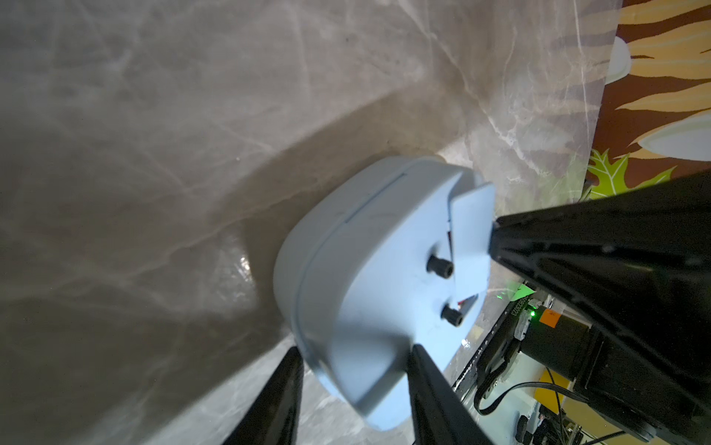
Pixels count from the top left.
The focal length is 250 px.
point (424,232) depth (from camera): 0.08 metres
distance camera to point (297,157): 0.09 metres
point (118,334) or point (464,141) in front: Point (118,334)
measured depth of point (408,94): 0.12 metres
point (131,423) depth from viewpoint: 0.08 metres
